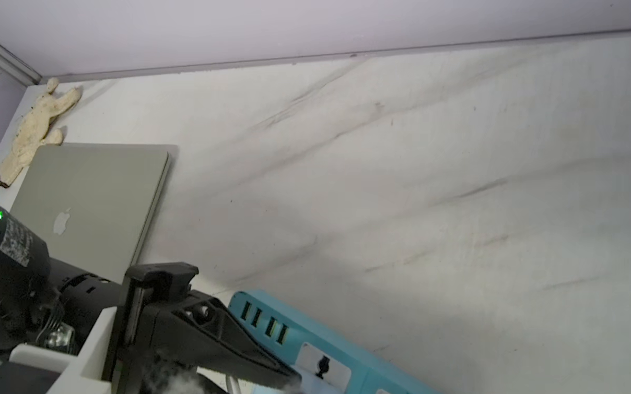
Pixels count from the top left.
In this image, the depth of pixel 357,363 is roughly 21.7cm.
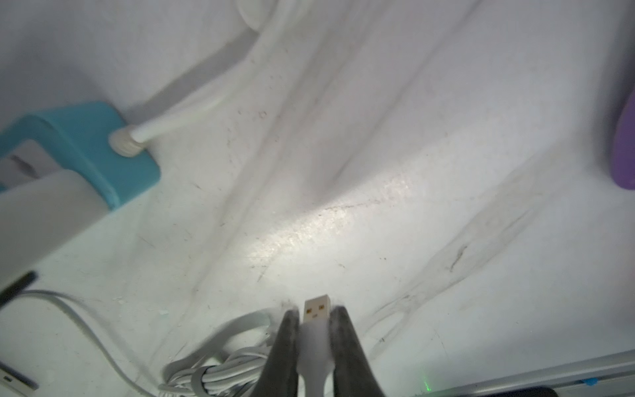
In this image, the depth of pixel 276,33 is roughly 10.0cm.
